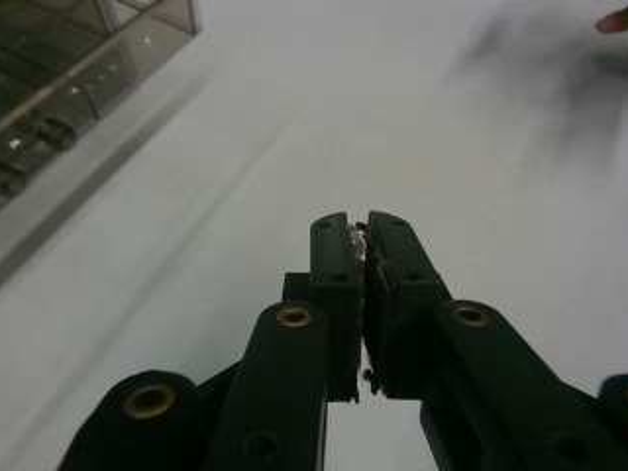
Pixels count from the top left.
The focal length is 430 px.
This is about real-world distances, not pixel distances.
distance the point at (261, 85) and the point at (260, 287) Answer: about 16.0 cm
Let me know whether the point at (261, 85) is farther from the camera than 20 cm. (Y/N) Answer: Y
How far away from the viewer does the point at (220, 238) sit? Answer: about 24.3 cm
